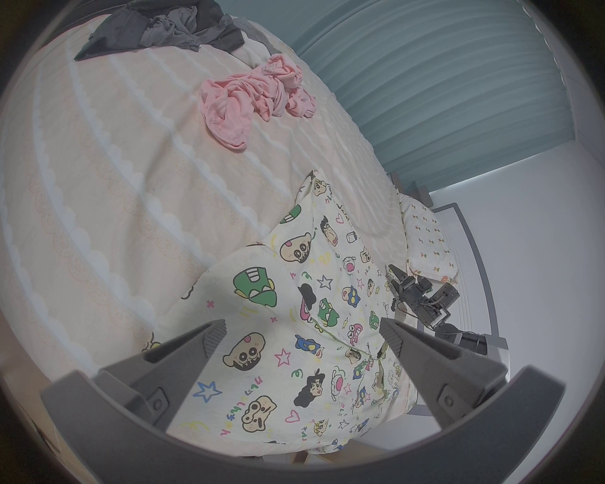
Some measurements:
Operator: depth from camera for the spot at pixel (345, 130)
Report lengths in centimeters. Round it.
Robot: 66
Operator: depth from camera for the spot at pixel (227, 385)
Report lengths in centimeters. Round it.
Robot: 12
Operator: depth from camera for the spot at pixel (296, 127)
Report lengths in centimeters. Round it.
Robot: 35
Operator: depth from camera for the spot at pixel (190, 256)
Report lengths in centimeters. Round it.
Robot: 14
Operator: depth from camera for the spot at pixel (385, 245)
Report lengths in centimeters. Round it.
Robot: 54
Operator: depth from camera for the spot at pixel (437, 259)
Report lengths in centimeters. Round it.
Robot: 78
